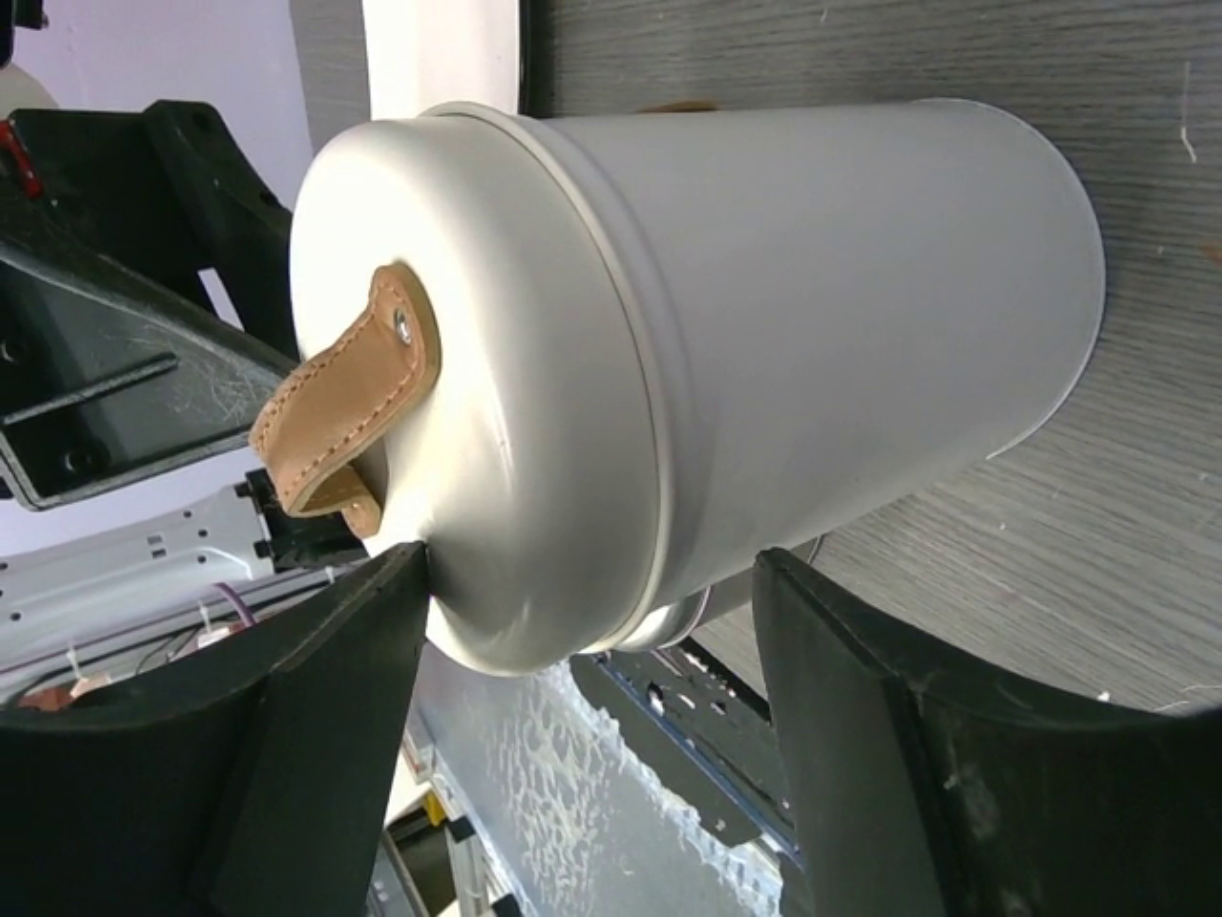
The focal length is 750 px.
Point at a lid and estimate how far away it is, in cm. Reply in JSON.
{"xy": [520, 469], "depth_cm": 11.0}
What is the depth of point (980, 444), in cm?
17.8
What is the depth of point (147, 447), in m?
0.19
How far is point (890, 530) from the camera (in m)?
0.26
